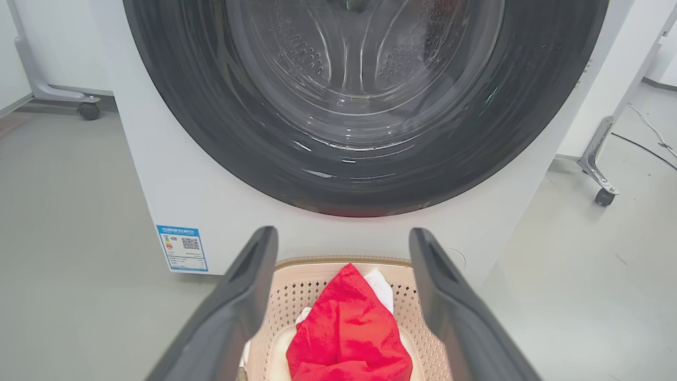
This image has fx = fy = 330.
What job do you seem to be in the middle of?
I seem to be doing laundry, moving clothes between a basket and a washing machine.
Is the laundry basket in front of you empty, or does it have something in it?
It has some fabric items in it, including a red one.
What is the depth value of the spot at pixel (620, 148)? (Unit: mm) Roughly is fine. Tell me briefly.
About 1292mm from the camera.
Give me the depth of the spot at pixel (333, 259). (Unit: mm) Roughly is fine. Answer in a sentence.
It's 475mm away.
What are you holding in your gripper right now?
Nothing, my gripper is open and empty.
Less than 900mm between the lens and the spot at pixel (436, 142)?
yes
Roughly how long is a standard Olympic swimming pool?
50 metres
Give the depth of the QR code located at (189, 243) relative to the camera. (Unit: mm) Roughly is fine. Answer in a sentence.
It's 521mm away.
